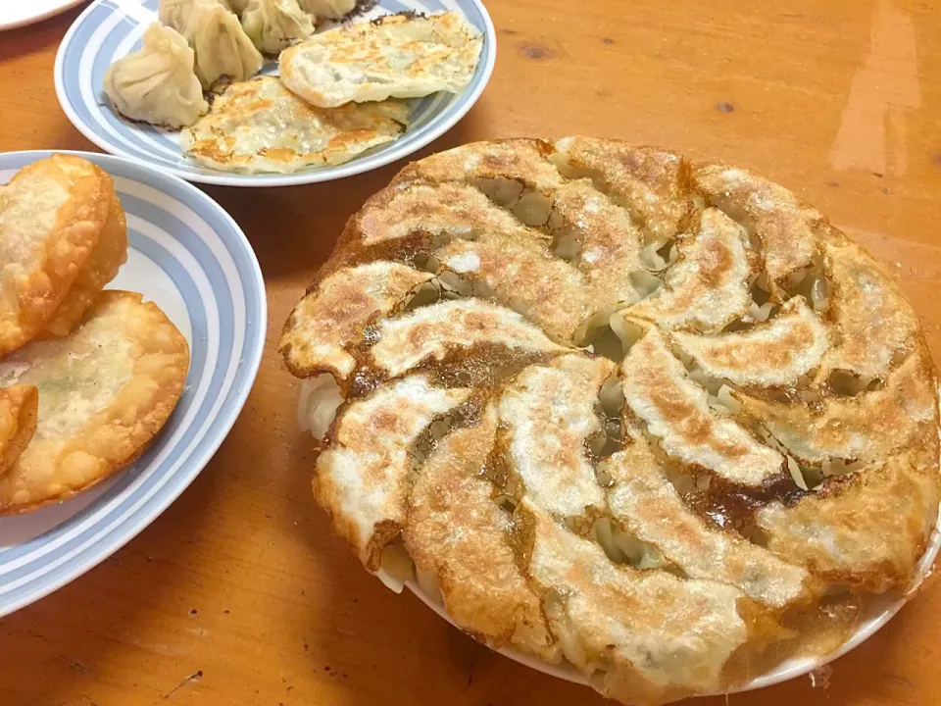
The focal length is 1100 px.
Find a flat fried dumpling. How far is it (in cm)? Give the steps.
Location: (472, 544)
Endpoints: (439, 442), (508, 644)
Size in pixels = sqrt((508 - 439)^2 + (644 - 442)^2) = 213 px
True size ≈ 6.8 cm
Depth = focal length * true size / size in pixels = 1100 * 6.8 / 213 = 35.1 cm
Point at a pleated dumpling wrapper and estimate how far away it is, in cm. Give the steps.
Location: (384, 60)
Endpoints: (282, 74), (482, 44)
Size in pixels = sqrt((482 - 282)^2 + (74 - 44)^2) = 202 px
True size ≈ 9.8 cm
Depth = focal length * true size / size in pixels = 1100 * 9.8 / 202 = 53.4 cm
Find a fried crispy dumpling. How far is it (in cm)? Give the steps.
Location: (285, 130)
Endpoints: (181, 134), (407, 123)
Size in pixels = sqrt((407 - 181)^2 + (134 - 123)^2) = 226 px
True size ≈ 10.5 cm
Depth = focal length * true size / size in pixels = 1100 * 10.5 / 226 = 51.1 cm
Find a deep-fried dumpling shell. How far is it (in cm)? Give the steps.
Location: (93, 273)
Endpoints: (58, 334), (123, 210)
Size in pixels = sqrt((123 - 58)^2 + (334 - 210)^2) = 140 px
True size ≈ 5.2 cm
Depth = focal length * true size / size in pixels = 1100 * 5.2 / 140 = 40.9 cm
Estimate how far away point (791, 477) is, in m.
0.36
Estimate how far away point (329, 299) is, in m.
0.40
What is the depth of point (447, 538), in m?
0.35
